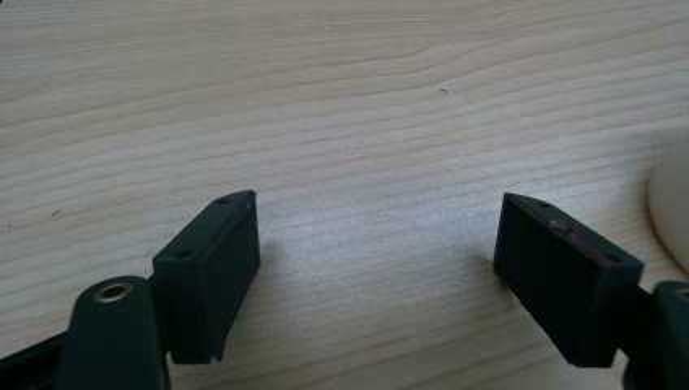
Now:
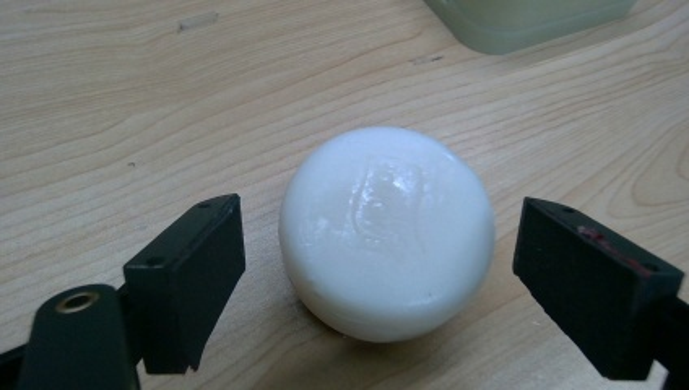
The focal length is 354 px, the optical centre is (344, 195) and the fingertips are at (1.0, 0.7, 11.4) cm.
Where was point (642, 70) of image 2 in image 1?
out of view
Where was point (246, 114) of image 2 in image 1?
[555, 63]
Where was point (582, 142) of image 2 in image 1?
out of view
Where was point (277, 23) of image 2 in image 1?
out of view
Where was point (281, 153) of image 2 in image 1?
[605, 108]
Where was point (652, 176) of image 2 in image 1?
out of view
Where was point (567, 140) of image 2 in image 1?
out of view
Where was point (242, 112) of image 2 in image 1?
[551, 61]
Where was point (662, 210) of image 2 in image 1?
out of view
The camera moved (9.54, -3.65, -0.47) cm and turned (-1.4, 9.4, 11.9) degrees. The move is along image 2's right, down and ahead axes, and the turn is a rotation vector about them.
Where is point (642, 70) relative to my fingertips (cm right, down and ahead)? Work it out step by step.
In image 1: out of view, so can't triangulate
Depth by eye: about 19.0 cm
Right of the camera: about 16.2 cm
Down from the camera: about -6.8 cm
From the fingertips = (right, down, depth) - fingertips = (16.2, -6.8, 19.0) - (1.0, 0.7, 11.4) = (15.2, -7.5, 7.6) cm
Would the fingertips close on that exact spot? no
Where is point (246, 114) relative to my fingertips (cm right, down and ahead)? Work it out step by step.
In image 1: (555, 63)
Lens distortion: small
Without the rotation = (555, 63) rotated by (1.4, -9.4, -11.9) degrees = (455, 30)
Parallax in x = 455 - 246 = 209 px
Pixels from centre = 455 - 344 = 111 px
Depth = (focal length * move right - pixels from centre * move ahead) / parallax = (354 * 9.54 - 111 * (-0.47)) / 209 = (3377.16 - (-52.17)) / 209 = 3429.33 / 209 = 16.4 cm
Right of the camera = (x - centre x) * depth / focal length = (246 - 344) * 16.4 / 354 = -4.5 cm
Down from the camera = (y - centre y) * depth / focal length = (114 - 195) * 16.4 / 354 = -3.8 cm
From the fingertips = (right, down, depth) - fingertips = (-4.5, -3.8, 16.4) - (1.0, 0.7, 11.4) = (-5.5, -4.5, 5.0) cm
Would the fingertips close on that exact spot? no
